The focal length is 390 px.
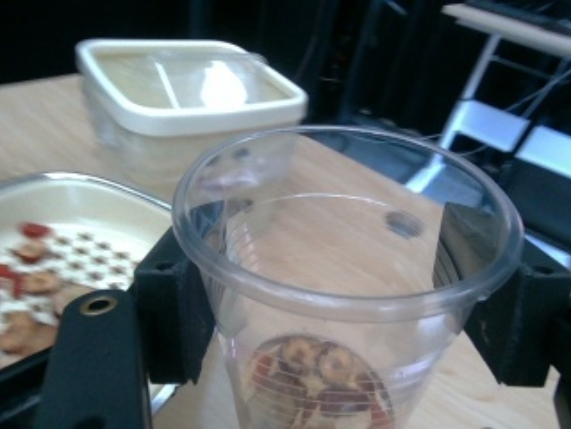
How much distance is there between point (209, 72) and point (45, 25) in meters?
1.087

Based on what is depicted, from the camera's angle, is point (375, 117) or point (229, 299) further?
point (375, 117)

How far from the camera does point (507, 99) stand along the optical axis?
1.683 metres

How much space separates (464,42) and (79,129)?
1.895 meters

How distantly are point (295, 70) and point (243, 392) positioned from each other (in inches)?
63.22

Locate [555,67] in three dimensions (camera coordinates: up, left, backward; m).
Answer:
(0.613, -1.126, -1.578)

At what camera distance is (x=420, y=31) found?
75.70 inches

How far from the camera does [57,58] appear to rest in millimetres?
1262

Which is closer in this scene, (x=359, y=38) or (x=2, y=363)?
(x=2, y=363)

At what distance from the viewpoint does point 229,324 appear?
75 millimetres

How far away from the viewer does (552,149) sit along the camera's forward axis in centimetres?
155.4

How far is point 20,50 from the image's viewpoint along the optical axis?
1.170 metres

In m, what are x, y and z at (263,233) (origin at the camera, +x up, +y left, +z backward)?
(-0.006, 0.007, -0.128)

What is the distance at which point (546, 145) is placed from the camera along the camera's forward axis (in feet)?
5.122

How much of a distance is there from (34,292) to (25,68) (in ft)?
4.365

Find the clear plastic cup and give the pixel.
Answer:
(345, 267)

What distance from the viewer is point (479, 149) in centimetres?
197.4

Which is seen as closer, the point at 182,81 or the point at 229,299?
the point at 229,299
